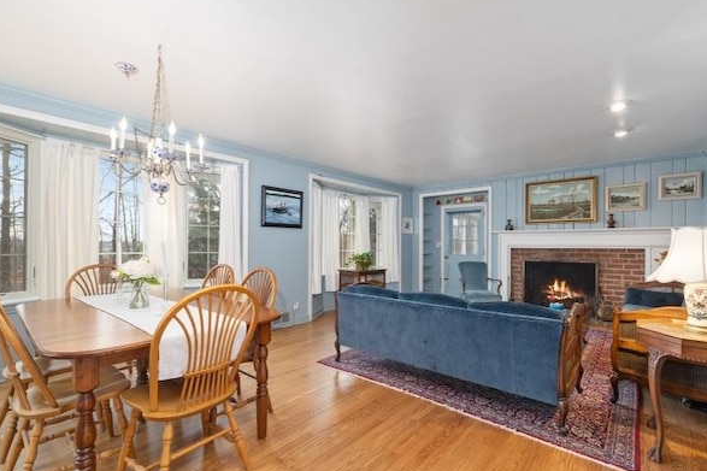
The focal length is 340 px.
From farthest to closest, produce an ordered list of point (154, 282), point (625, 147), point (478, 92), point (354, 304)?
point (625, 147) > point (354, 304) > point (478, 92) > point (154, 282)

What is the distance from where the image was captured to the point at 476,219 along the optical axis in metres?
6.53

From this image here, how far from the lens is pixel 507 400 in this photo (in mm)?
2444

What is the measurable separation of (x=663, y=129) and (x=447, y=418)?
353 cm

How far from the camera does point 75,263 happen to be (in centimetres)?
316

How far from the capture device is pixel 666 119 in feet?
10.2

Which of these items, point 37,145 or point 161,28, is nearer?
point 161,28

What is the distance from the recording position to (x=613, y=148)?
405 cm

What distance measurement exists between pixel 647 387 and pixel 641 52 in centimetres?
229

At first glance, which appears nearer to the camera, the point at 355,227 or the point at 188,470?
the point at 188,470

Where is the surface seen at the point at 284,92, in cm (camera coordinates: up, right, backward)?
(110, -52, -269)

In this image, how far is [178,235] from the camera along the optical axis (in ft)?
12.5

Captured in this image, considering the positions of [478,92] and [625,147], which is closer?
[478,92]

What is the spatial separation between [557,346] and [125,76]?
3369 mm

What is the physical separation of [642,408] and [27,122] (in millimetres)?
5162

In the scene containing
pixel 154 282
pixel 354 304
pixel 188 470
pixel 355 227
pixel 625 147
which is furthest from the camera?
pixel 355 227

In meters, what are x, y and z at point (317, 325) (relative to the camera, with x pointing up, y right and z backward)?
(-1.24, -0.49, -4.71)

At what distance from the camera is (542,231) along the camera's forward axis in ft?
17.4

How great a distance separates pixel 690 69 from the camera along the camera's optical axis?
2.20 meters

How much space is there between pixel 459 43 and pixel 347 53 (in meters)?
0.66

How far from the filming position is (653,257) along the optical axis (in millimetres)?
4428

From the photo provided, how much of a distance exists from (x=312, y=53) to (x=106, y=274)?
246 centimetres

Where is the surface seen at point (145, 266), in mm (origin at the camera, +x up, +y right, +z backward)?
(-193, -1267, -2133)
